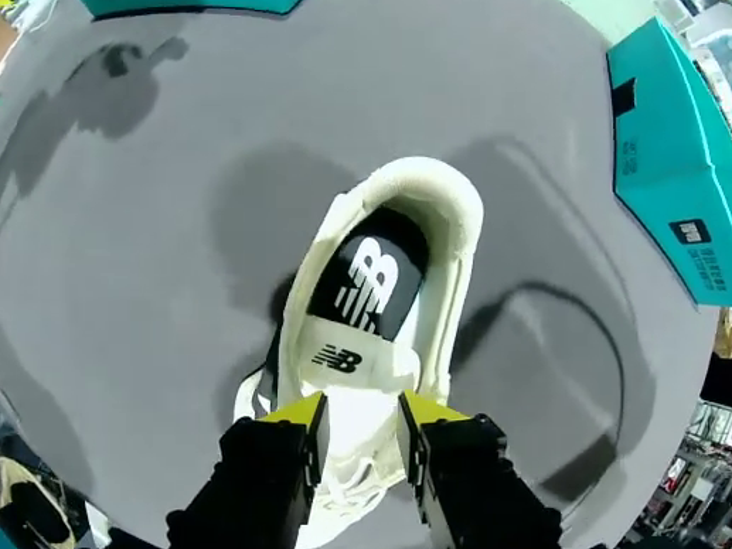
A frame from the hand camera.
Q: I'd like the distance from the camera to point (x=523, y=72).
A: around 23.7 centimetres
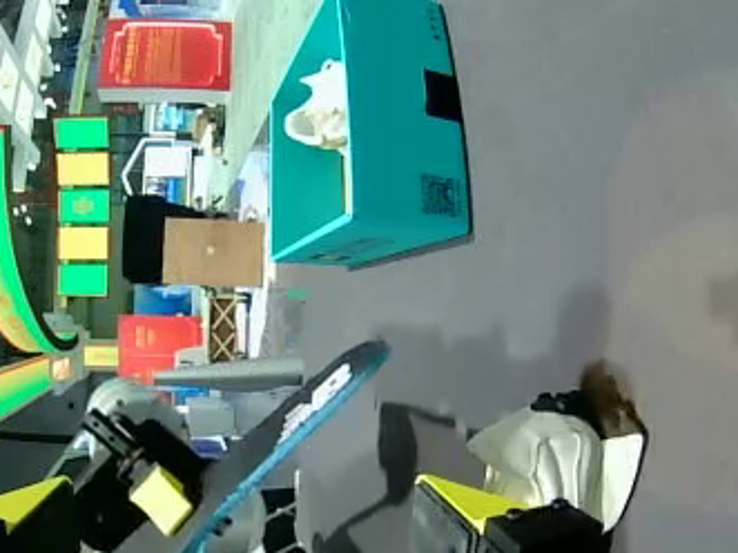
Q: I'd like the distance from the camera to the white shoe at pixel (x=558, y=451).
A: around 26.7 centimetres
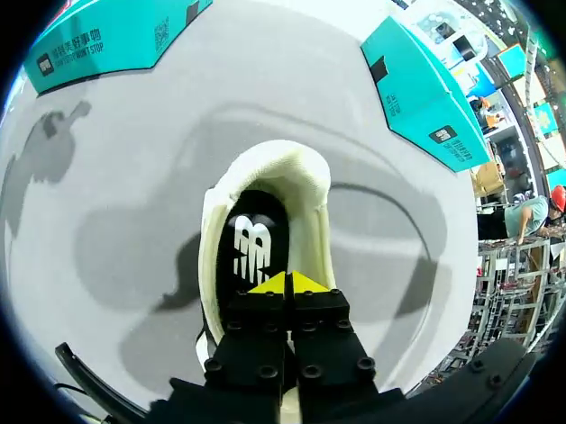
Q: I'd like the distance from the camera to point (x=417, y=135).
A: around 27.8 centimetres
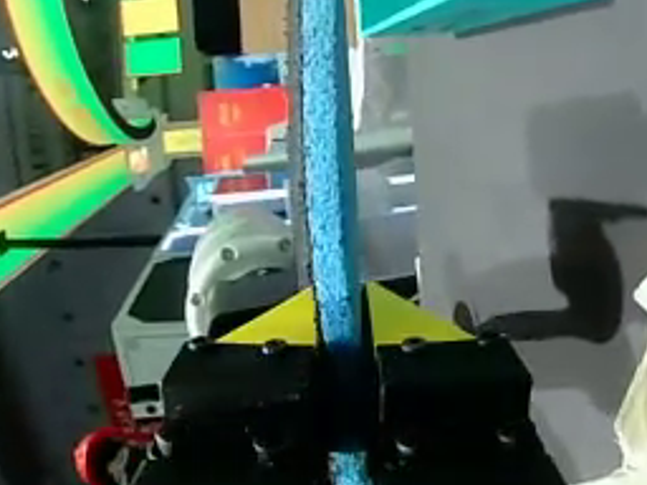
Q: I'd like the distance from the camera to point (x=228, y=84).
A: around 726.1 centimetres
